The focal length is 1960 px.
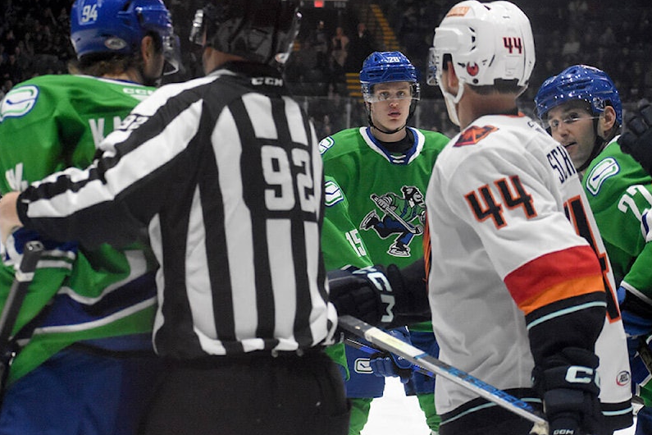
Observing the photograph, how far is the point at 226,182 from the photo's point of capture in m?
2.93

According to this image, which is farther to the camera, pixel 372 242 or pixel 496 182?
pixel 372 242

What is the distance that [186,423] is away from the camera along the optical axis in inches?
115

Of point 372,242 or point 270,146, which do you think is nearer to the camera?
point 270,146

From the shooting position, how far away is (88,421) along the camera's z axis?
10.7 ft

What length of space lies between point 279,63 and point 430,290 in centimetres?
52

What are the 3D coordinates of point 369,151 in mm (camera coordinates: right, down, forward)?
(161, -245, 7262)

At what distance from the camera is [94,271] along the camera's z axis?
10.5 ft

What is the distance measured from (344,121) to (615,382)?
57.3 feet

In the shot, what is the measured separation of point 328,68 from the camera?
29.1m

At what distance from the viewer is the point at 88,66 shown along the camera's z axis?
349 centimetres

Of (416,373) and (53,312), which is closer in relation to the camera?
(53,312)

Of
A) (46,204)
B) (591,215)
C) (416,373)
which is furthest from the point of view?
(416,373)

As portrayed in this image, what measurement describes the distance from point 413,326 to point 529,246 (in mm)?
3764

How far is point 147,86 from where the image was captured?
11.5ft

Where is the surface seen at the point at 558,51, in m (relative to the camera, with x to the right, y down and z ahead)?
(3.50, -2.49, 29.43)

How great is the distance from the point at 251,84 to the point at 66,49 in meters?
26.8

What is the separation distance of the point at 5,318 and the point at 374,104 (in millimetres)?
4341

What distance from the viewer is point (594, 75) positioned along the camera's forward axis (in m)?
5.92

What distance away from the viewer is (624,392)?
11.7 ft

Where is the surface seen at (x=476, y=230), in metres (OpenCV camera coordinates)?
(0.24, 0.02, 3.19)

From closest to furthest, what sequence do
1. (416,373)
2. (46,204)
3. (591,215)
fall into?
(46,204)
(591,215)
(416,373)

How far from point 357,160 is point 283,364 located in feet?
13.9
